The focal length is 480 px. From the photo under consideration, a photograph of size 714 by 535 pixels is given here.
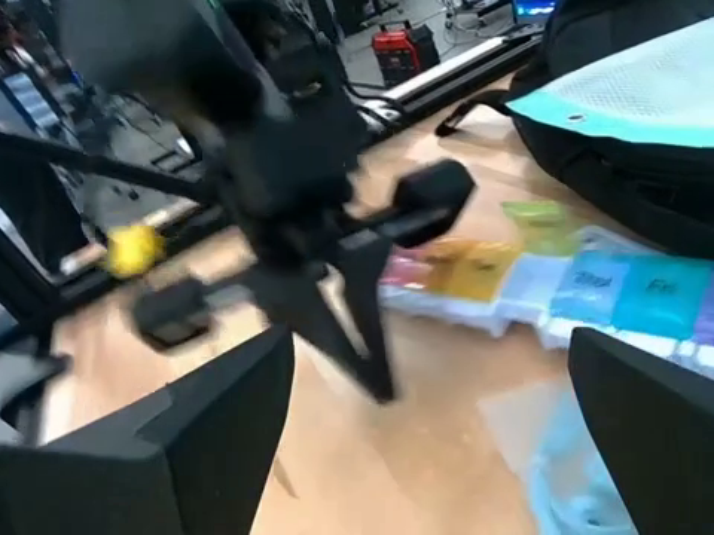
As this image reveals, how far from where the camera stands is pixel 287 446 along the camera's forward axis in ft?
0.857

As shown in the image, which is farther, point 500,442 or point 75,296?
point 75,296

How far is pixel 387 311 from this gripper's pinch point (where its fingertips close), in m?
0.215

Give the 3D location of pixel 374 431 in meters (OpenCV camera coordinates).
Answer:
(0.009, 0.084, 0.248)

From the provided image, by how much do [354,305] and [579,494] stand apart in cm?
12.4

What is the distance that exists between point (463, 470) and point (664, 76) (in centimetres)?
27.5

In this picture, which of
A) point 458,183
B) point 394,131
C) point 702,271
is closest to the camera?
point 702,271

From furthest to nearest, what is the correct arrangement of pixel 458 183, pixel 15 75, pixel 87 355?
pixel 15 75
pixel 87 355
pixel 458 183

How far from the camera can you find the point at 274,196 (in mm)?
217

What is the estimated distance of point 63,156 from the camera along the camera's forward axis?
0.465m

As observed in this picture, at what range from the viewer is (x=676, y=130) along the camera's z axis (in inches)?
8.66

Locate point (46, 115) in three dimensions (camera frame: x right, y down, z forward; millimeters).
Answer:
(-1078, -532, 1750)

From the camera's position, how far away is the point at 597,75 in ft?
1.024

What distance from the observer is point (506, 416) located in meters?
0.225

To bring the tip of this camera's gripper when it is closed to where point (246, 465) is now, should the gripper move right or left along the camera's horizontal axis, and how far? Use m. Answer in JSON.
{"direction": "left", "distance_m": 0.036}

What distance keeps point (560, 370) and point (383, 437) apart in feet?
0.311

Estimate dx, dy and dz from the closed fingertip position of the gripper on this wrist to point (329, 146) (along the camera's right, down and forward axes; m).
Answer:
(-0.030, -0.073, 0.110)

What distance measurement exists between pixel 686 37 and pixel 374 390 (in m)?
0.315

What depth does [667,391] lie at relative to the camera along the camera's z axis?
0.072 metres

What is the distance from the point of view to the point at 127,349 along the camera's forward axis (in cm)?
40.3

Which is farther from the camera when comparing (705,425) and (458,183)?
(458,183)

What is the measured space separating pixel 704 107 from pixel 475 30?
377.2cm

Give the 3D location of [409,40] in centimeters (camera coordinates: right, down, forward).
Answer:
(30.2, -127.9, 270.2)

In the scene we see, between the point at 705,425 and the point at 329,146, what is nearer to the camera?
the point at 705,425

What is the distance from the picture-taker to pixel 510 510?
190mm

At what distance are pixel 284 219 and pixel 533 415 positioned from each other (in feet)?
0.486

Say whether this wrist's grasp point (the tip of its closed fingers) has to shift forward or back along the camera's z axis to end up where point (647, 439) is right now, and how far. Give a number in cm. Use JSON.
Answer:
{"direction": "back", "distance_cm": 3.2}
